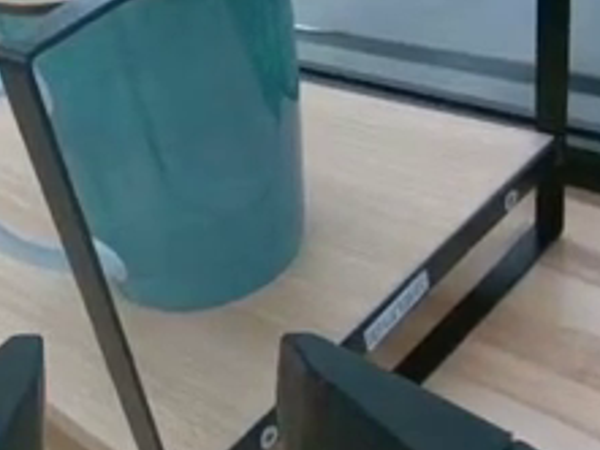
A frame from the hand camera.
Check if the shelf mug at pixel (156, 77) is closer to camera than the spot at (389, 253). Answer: Yep.
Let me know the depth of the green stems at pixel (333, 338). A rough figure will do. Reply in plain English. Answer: I can't see the green stems here.
